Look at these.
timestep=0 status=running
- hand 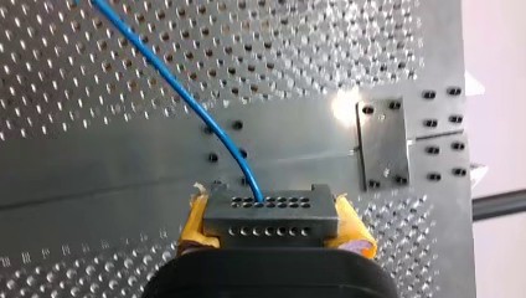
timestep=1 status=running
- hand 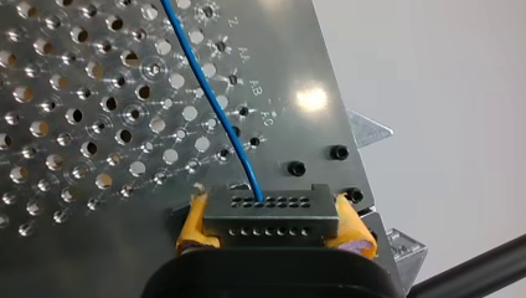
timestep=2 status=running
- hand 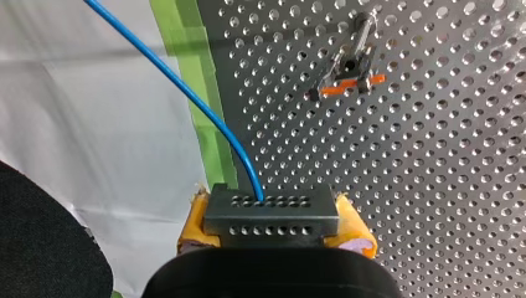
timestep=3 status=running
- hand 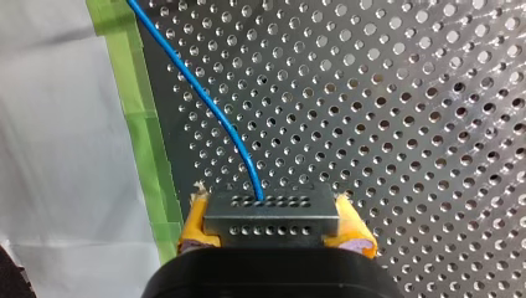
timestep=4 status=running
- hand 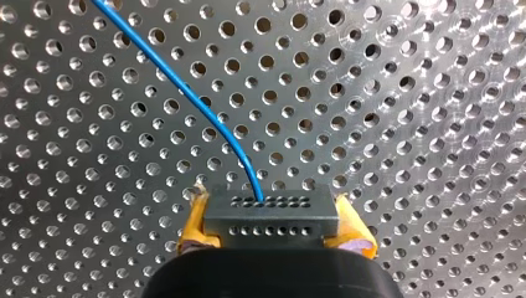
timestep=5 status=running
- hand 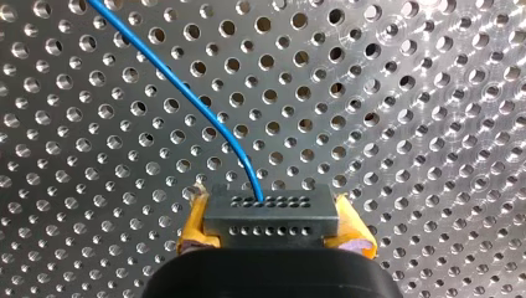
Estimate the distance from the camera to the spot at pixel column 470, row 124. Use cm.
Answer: It's roughly 22.8 cm from the lens.
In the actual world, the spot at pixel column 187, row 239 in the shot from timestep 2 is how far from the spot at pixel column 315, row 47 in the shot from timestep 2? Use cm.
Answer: Close to 27.3 cm.
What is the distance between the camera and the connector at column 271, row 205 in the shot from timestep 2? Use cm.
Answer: Somewhere near 11.8 cm.
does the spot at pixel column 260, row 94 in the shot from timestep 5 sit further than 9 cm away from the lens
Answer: yes
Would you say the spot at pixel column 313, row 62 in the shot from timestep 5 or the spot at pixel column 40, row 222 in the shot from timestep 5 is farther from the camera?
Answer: The spot at pixel column 40, row 222 in the shot from timestep 5, it's more distant.
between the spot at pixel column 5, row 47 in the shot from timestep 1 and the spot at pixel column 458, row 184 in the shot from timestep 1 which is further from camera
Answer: Looks like the spot at pixel column 458, row 184 in the shot from timestep 1.
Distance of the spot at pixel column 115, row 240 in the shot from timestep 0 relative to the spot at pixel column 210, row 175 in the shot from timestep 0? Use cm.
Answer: Roughly 11.9 cm in a straight line.
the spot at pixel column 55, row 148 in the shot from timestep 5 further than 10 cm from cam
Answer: yes
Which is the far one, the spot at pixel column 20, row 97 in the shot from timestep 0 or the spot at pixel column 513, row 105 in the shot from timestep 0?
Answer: the spot at pixel column 513, row 105 in the shot from timestep 0
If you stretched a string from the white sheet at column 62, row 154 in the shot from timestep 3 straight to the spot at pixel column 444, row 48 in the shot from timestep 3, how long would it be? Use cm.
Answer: ~42.5 cm
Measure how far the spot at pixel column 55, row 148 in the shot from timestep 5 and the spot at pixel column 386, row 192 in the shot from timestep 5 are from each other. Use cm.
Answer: My estimate is 21.7 cm.
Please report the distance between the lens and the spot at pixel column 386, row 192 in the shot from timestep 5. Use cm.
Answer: Depth: 24.9 cm.
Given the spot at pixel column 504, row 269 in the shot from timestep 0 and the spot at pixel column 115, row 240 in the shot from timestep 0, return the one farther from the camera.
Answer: Looks like the spot at pixel column 504, row 269 in the shot from timestep 0.
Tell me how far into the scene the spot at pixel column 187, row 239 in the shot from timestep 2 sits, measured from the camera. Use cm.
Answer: It's 11.2 cm away.
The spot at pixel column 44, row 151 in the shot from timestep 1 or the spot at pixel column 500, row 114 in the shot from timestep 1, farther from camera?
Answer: The spot at pixel column 500, row 114 in the shot from timestep 1, it's more distant.
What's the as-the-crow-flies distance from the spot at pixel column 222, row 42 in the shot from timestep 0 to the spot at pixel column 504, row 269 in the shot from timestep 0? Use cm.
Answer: It's about 44.0 cm.
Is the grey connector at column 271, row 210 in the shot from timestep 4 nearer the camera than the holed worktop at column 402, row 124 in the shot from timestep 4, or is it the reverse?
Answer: I'd say the grey connector.
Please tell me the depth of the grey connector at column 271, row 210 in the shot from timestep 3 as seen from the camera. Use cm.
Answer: 11.4 cm.
